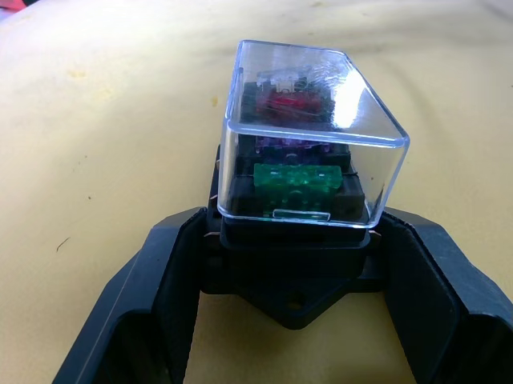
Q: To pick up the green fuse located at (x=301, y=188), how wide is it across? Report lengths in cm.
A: Something like 1.1 cm.
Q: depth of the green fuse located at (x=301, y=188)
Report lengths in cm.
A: It's about 7.6 cm away.
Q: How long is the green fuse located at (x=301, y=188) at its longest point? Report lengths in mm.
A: Looks like 19 mm.
